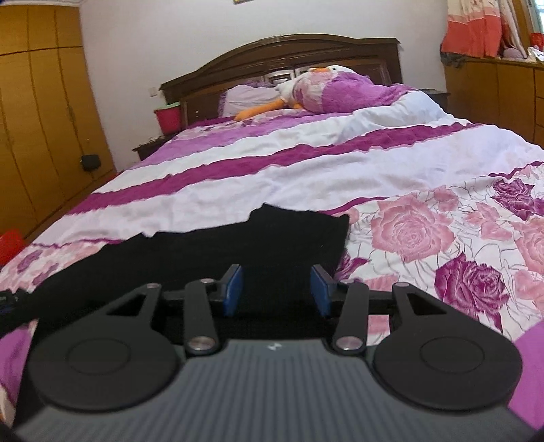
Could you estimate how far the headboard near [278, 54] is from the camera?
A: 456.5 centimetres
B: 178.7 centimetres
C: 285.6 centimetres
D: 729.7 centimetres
B

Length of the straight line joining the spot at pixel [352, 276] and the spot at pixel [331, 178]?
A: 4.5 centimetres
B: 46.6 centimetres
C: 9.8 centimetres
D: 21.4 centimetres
D

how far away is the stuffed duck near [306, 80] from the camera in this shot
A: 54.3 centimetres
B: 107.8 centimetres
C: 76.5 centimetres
B

